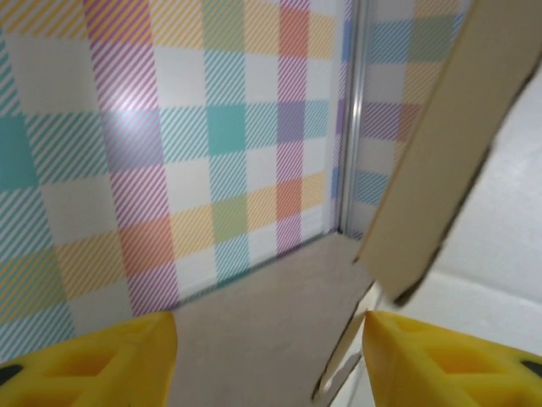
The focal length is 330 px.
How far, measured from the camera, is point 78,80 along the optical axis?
42.4 cm

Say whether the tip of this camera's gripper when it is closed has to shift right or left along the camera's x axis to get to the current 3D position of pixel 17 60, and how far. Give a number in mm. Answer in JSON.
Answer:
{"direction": "left", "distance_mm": 286}

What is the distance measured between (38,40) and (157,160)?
8.29 inches

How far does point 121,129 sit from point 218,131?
0.174 metres

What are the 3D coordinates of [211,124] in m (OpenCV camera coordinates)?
(-0.096, -0.140, 0.581)

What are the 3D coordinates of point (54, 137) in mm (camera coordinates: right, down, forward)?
(-271, -85, 421)

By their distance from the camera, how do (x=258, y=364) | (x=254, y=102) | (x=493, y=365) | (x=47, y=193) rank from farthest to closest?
(x=254, y=102)
(x=258, y=364)
(x=47, y=193)
(x=493, y=365)

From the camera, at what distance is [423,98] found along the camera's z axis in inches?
29.01

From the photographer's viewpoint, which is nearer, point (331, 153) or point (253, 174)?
point (253, 174)

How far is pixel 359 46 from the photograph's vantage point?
78.6 cm

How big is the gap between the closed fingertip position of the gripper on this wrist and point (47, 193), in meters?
0.446

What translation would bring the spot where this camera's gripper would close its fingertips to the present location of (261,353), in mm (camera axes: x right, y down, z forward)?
(-8, 186, 400)

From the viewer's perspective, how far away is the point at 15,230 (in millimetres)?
415

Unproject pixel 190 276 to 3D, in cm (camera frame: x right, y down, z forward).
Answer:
(-14.3, 13.6, 62.6)

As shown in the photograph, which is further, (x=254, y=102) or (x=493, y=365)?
(x=254, y=102)

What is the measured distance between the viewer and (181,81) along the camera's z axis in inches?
20.61

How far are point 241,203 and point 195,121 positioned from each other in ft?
0.641

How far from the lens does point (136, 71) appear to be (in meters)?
0.473

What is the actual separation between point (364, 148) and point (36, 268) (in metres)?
0.744

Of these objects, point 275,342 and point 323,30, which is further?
point 323,30

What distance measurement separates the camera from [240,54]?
0.587 metres

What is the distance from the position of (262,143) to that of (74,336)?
1.525 feet

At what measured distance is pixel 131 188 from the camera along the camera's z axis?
0.509 meters

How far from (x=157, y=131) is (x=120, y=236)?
6.86 inches

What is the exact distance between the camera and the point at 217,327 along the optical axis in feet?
1.788

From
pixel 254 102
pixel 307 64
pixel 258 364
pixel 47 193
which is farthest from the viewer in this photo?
pixel 307 64

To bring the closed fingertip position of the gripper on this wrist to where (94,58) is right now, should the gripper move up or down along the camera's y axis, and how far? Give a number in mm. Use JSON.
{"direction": "up", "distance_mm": 227}
